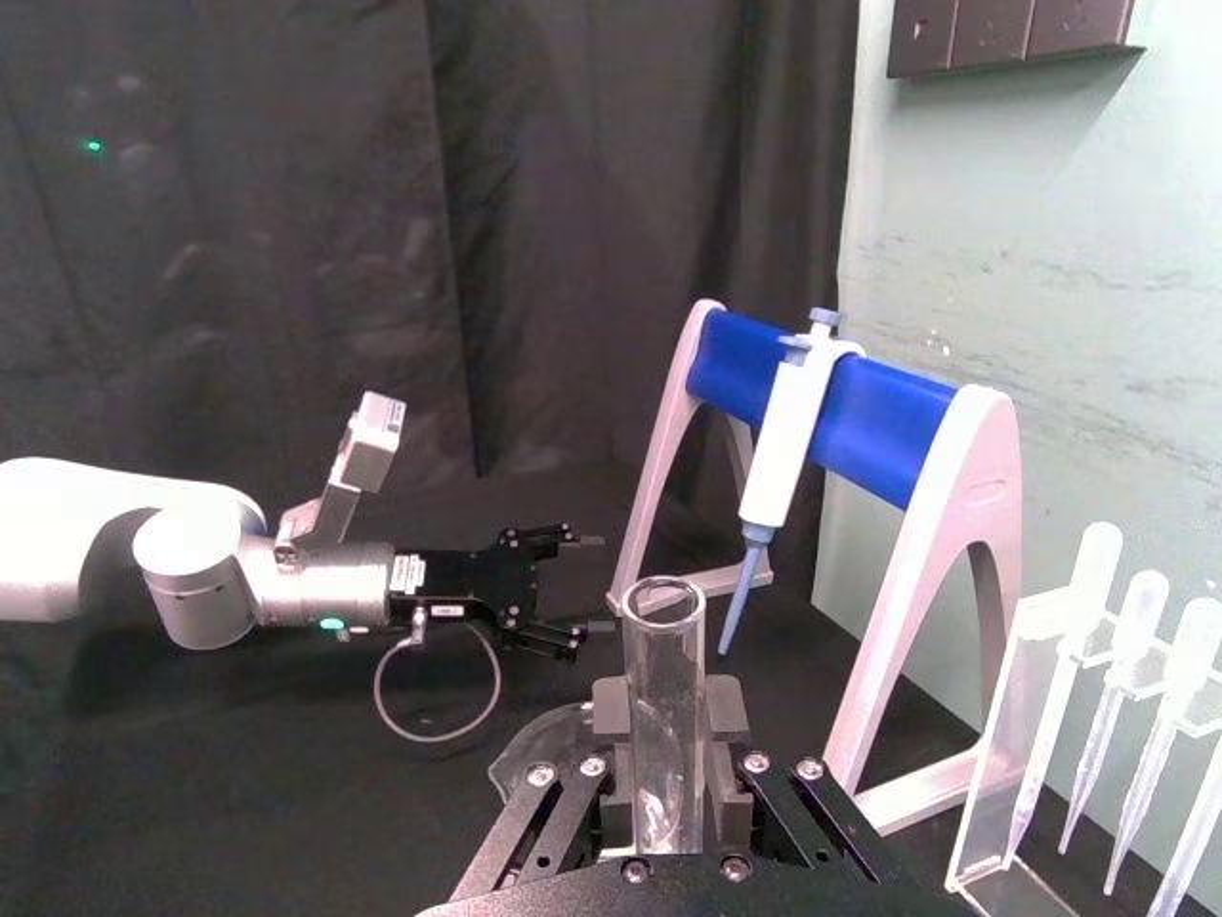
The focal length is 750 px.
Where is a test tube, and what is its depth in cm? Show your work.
Position in the image: (663, 606)
Endpoints: (631, 715), (703, 715)
Size in the image = 703 - 631 = 72 px
Real size ≈ 1.4 cm
Depth = focal length · real size / size in the image = 750 · 1.4 / 72 = 14.6 cm
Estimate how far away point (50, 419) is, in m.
0.76
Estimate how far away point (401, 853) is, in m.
0.44
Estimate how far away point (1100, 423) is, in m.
0.71
